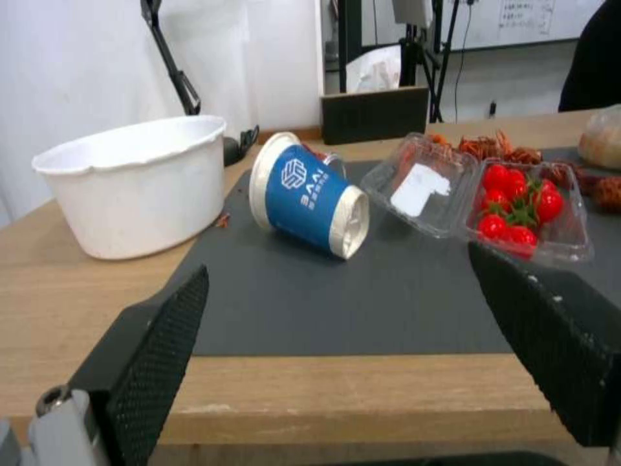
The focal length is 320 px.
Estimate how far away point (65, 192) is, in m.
0.334
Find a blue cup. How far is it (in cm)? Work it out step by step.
Location: (309, 193)
Endpoints: (253, 166), (367, 234)
Span in the image = √((367 - 253)² + (234 - 166)²) = 133 px
Physical span ≈ 13.7 cm
Depth = focal length × physical span / span in the image = 320 × 13.7 / 133 = 33.0 cm
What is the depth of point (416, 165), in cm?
43.1
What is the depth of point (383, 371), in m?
0.218
